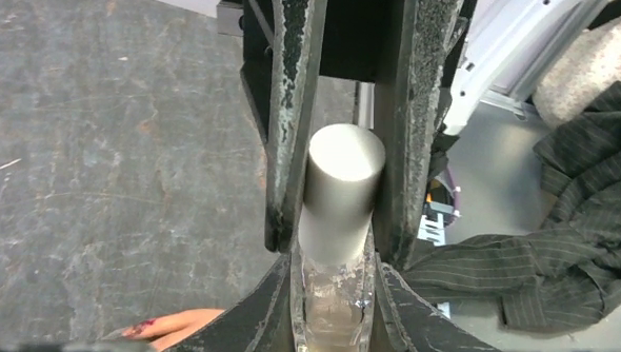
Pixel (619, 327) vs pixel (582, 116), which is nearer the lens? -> pixel (619, 327)
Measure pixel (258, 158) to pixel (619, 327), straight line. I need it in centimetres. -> ~53.1 centimetres
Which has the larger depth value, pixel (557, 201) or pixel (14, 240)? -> pixel (557, 201)
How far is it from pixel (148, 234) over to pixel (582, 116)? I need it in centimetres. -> ~63.2 centimetres
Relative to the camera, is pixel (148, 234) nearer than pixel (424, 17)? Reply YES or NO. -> NO
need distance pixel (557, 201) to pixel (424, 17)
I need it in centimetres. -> ~67.3 centimetres
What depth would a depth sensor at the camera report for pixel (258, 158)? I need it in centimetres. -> ~59.1 centimetres
